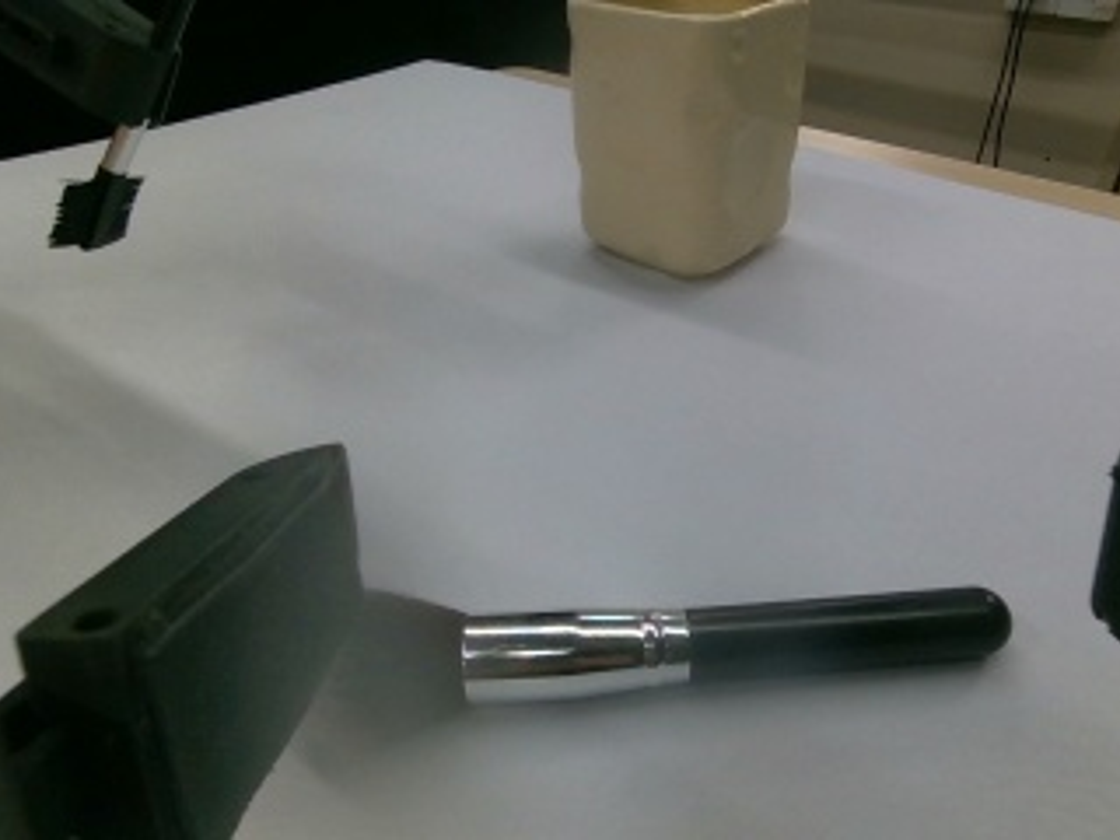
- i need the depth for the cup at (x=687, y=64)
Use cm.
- 28.0 cm
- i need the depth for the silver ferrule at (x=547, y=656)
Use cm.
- 17.2 cm
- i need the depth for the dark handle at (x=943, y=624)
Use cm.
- 17.9 cm
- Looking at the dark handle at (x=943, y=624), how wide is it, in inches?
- 0.6 in
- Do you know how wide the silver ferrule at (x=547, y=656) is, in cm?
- 1.8 cm
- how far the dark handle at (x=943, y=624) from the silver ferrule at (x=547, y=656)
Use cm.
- 9.2 cm
